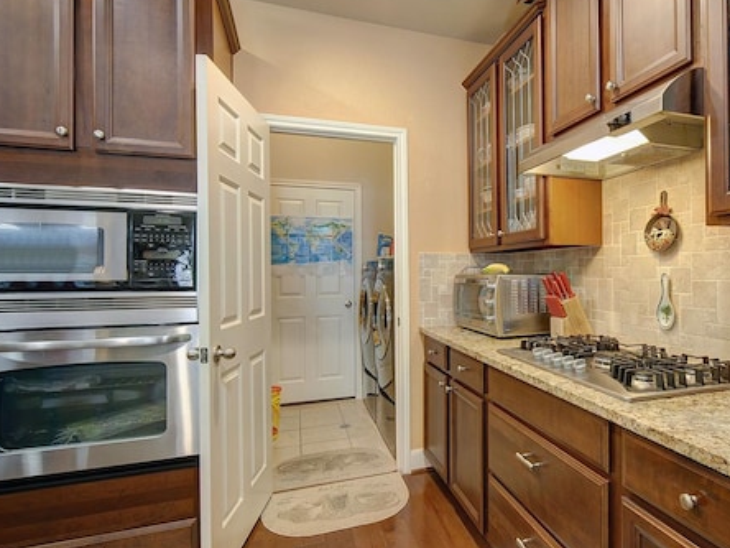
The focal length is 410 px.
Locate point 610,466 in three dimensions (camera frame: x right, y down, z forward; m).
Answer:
(0.63, 0.48, 0.98)

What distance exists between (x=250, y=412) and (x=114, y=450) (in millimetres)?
515

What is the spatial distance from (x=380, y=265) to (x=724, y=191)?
2.59 meters

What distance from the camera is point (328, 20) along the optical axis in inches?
93.8

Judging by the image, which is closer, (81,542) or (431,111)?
(81,542)

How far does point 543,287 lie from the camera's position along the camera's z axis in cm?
193

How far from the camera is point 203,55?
1.64 metres

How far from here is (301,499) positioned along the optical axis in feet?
7.57

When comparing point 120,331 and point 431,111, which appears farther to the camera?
point 431,111

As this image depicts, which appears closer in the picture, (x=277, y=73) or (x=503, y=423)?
(x=503, y=423)

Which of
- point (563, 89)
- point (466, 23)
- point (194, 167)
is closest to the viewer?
point (563, 89)

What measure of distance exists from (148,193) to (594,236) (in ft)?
6.16

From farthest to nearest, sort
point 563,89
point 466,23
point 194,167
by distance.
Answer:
point 466,23 > point 194,167 > point 563,89

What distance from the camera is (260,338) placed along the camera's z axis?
215 centimetres

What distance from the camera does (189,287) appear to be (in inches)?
67.9

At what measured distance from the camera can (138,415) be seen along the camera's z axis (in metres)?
1.73

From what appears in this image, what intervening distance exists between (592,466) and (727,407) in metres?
0.36

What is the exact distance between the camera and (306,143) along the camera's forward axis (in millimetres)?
3804

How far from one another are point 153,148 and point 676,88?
1.80 metres

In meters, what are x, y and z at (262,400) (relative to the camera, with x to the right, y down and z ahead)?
(-0.48, 0.62, 2.17)

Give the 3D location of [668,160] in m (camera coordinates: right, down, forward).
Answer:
(1.17, -0.43, 1.38)

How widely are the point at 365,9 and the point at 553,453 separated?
240 cm

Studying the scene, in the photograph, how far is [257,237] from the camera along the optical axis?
2084mm
